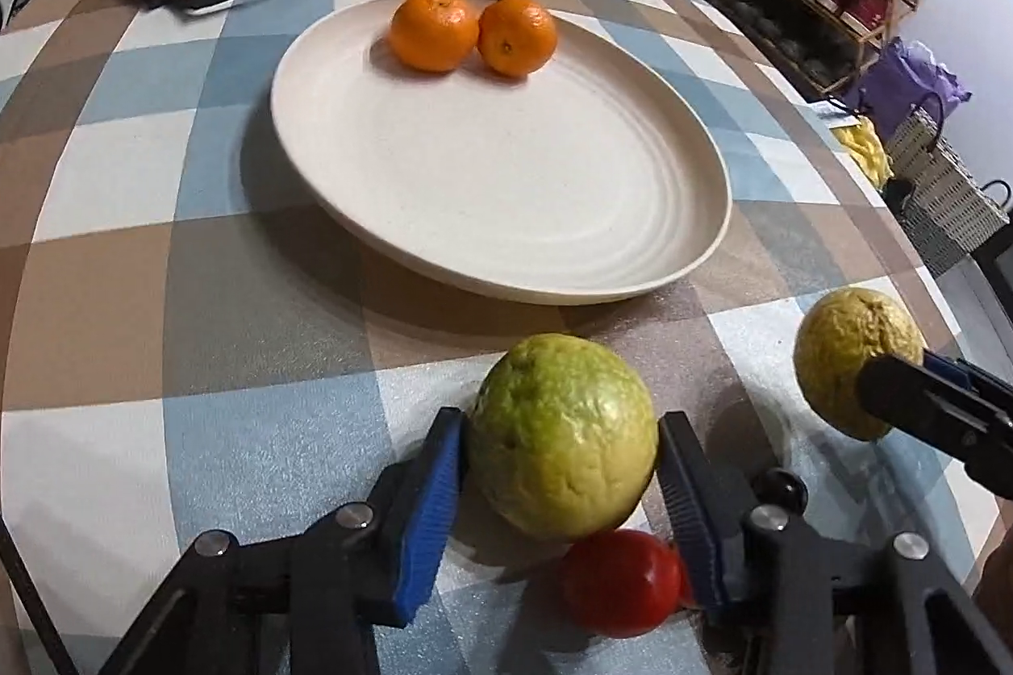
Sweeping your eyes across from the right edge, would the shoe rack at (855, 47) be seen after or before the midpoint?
Before.
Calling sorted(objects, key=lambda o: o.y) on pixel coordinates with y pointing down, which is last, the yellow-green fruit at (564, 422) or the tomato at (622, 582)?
The tomato.
